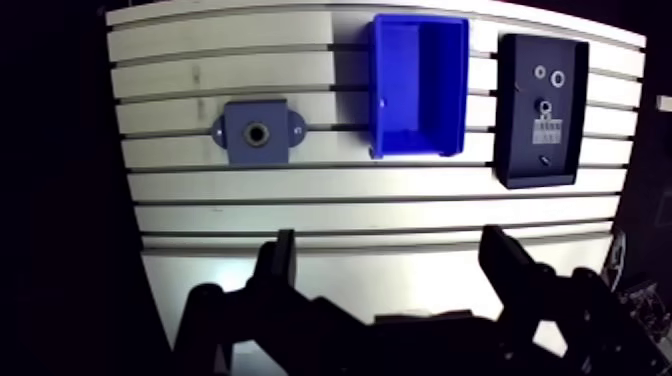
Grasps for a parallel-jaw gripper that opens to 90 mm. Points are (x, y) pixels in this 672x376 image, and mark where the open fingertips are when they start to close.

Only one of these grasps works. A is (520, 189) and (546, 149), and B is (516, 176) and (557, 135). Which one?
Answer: A

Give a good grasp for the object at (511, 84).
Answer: [[492, 185], [531, 137]]

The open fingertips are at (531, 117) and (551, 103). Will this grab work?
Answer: Yes

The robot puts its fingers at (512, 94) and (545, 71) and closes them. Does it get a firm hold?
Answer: No

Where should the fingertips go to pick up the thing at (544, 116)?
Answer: [[530, 118], [552, 102]]

